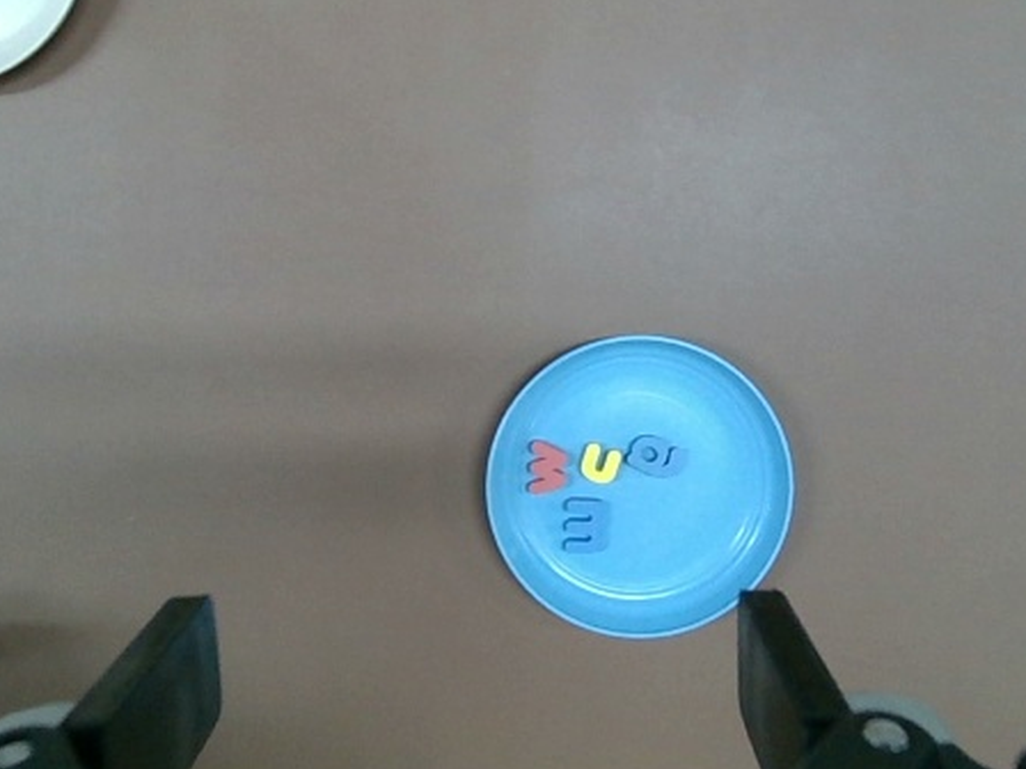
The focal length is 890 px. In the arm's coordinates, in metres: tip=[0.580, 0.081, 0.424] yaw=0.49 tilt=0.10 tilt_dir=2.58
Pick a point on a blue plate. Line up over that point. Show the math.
Blue plate: pixel (637, 463)
Going straight down, the gripper lands at: (548, 351)
Offset right in the picture ≈ 0.058 m
Offset up in the picture ≈ -0.073 m
Picture right, in the arm's axes = (cos(yaw), sin(yaw)) = (cos(0.49), sin(0.49)) = (0.882, 0.471)
Picture up, in the arm's axes = (-sin(yaw), cos(yaw)) = (-0.471, 0.882)
Move = offset right × picture right + offset up × picture up = 0.058 × (0.882, 0.471) + (-0.073) × (-0.471, 0.882) = (0.086, -0.037) m
Target = tip + move = (0.580, 0.081) + (0.086, -0.037) = (0.666, 0.044) m
Length of the move = √(0.086² + (-0.037)²) = 0.094 m
Lined up to begin with (within 0.02 m)? 0.094 ≥ 0.02, so no
